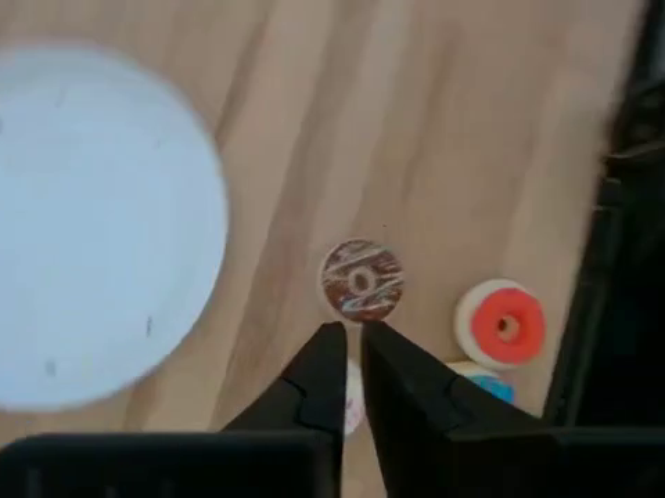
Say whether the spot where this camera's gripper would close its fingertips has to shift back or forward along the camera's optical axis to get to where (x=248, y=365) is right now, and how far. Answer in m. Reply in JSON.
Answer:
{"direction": "forward", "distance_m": 0.144}

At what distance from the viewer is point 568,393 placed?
268mm

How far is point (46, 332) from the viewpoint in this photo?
0.238 meters

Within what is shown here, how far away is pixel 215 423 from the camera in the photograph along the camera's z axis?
0.818 feet

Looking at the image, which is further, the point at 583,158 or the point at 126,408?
the point at 583,158

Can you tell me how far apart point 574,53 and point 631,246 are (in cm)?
12.3

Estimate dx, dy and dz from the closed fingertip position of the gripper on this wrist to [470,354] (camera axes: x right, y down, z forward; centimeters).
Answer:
(7.3, 3.9, 14.6)

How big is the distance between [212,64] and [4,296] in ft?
0.585

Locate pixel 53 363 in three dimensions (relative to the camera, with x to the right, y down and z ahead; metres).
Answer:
(-0.153, 0.062, 0.234)

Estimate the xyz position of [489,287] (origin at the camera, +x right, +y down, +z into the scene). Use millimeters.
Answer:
(88, 22, 258)

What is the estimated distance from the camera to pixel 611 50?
28.7 centimetres

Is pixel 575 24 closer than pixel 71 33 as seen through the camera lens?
No

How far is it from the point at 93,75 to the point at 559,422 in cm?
33.5

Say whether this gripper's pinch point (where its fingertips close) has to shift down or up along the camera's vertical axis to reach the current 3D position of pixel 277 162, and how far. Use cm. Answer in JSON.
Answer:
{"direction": "up", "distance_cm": 7.1}

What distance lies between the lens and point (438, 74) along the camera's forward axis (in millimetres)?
276

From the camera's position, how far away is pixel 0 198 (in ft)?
0.782

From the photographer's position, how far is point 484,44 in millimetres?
280

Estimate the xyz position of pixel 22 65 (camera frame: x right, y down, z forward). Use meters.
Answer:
(-0.175, -0.104, 0.242)

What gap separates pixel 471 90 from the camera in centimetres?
27.7

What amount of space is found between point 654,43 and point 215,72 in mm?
272

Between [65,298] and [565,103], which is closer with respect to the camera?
[65,298]

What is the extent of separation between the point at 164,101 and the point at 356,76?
11.4 centimetres

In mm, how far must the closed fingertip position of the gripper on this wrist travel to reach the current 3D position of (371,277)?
148

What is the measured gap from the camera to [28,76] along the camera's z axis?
0.244 m

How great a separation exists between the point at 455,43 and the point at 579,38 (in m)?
0.079
